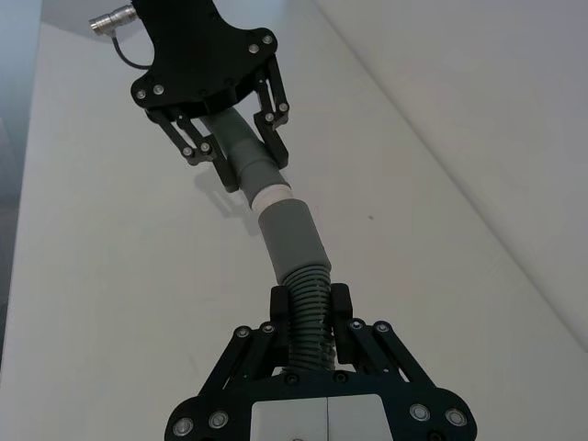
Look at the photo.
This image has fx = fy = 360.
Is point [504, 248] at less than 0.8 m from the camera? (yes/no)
yes
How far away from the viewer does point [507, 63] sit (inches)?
The camera is 16.2 in from point [507, 63].
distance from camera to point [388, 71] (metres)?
About 0.579 m from the camera.
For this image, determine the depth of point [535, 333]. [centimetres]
It's roughly 35.5 cm from the lens.
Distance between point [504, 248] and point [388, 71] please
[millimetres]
Estimated: 329 mm.
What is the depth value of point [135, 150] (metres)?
It's 0.336 m away.
